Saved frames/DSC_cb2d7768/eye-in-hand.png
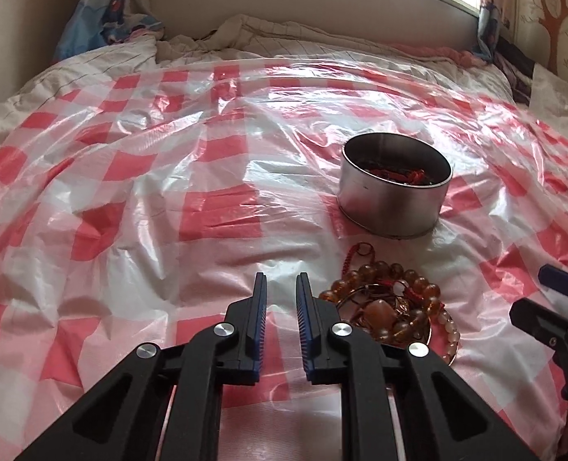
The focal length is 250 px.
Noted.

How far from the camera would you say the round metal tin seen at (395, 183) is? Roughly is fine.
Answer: 16 centimeters
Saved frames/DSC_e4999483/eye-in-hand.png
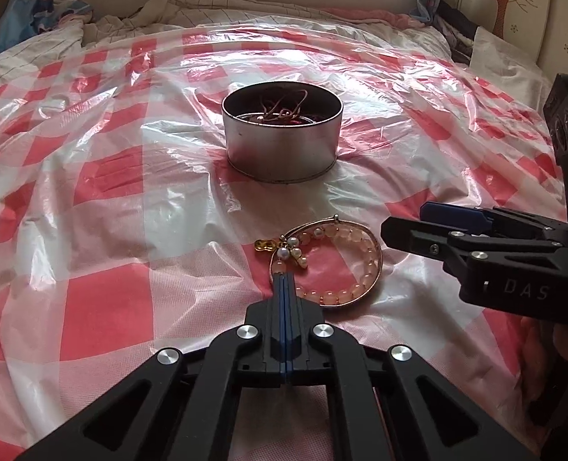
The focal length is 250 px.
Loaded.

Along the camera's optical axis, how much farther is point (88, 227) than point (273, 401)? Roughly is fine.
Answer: 4 centimeters
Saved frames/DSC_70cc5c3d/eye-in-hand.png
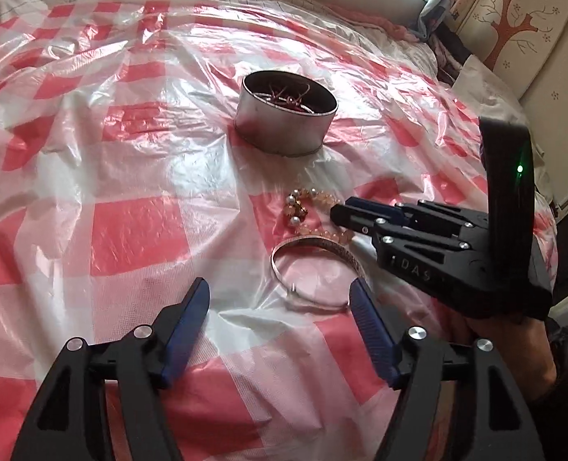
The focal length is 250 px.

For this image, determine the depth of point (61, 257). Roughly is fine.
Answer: 10 centimeters
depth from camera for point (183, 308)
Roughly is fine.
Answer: 9 centimeters
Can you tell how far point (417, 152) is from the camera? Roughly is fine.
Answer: 31 centimeters
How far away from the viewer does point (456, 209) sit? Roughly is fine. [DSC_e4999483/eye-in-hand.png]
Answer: 15 centimeters
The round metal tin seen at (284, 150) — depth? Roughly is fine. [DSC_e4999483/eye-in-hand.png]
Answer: 17 centimeters
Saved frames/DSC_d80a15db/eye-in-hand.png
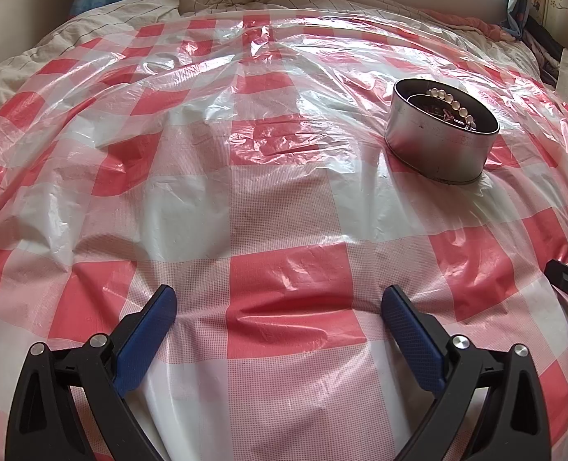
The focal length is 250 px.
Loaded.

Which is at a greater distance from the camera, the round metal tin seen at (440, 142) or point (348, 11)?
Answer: point (348, 11)
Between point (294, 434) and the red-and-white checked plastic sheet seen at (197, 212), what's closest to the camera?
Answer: point (294, 434)
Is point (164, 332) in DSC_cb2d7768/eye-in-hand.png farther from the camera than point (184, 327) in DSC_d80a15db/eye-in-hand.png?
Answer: yep
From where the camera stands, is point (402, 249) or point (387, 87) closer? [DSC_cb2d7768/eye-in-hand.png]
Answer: point (402, 249)
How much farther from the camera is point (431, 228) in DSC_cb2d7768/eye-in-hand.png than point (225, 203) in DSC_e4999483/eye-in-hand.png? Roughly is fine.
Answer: 3 centimeters
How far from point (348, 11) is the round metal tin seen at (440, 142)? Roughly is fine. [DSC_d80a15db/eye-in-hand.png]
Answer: 66 centimeters
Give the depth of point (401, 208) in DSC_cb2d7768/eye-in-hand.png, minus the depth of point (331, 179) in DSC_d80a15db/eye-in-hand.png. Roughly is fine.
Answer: 2 centimeters
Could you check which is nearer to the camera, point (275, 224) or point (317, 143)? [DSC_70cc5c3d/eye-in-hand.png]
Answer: point (275, 224)
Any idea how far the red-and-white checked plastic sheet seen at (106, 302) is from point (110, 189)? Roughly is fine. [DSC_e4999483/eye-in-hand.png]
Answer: 8 centimeters
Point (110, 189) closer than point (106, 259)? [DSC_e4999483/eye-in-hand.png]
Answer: nope
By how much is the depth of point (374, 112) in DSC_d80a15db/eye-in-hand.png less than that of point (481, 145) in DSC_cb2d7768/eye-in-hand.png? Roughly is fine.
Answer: 6 centimeters
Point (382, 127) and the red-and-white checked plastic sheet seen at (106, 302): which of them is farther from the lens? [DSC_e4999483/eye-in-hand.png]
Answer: point (382, 127)
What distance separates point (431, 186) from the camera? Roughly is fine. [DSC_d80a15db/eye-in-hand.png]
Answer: 15 centimeters
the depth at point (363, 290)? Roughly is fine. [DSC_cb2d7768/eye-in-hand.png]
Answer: 14 centimeters
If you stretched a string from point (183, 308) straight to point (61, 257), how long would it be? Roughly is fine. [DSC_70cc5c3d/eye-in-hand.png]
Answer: 9 centimeters
